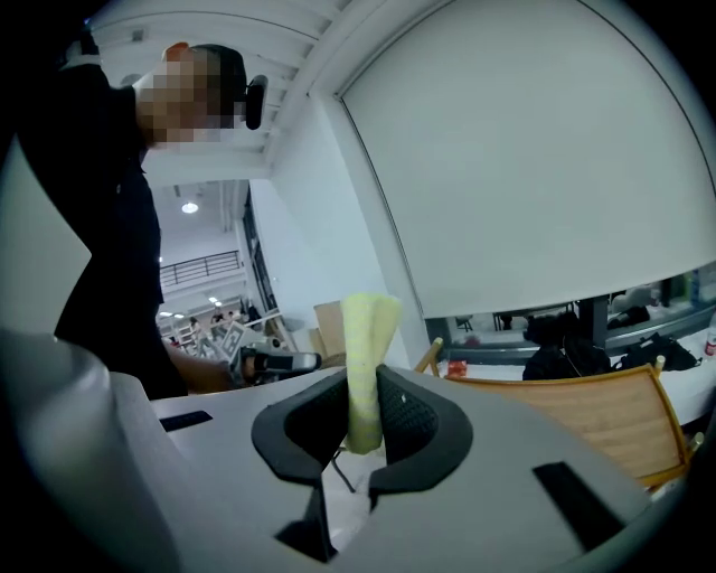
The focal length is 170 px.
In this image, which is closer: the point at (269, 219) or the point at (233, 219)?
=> The point at (269, 219), it seems.
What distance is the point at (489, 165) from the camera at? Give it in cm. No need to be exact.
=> That's 52cm.
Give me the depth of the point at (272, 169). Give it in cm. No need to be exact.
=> The point at (272, 169) sits about 157cm away.
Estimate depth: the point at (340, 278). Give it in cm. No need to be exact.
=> 111cm or so.
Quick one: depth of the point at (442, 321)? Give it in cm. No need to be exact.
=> About 112cm from the camera.
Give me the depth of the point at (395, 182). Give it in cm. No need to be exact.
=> 87cm or so.
